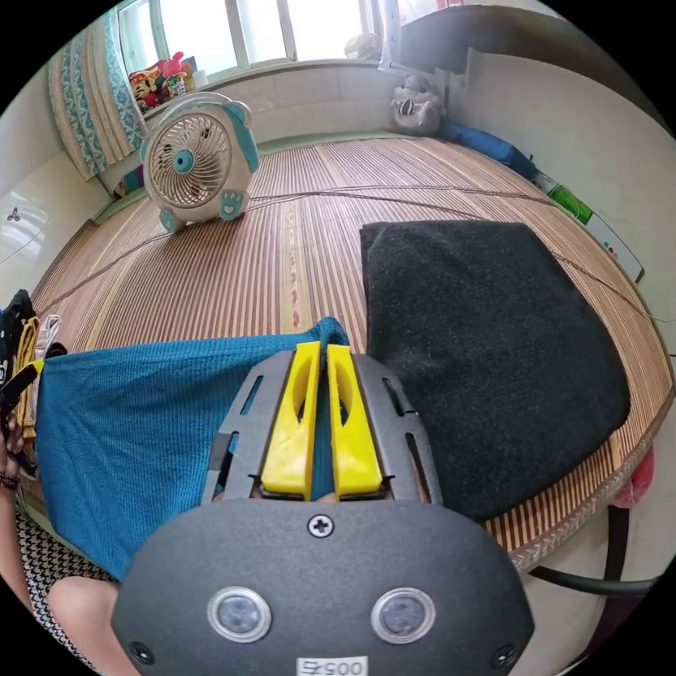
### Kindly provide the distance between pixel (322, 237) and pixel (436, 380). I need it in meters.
0.303 m

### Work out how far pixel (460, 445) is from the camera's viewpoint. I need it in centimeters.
15.4 cm

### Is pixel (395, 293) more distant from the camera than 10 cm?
yes

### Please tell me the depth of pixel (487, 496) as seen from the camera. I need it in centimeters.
12.8 cm

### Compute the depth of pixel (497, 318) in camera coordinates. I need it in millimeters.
221 mm

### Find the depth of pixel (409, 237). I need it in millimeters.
269 mm

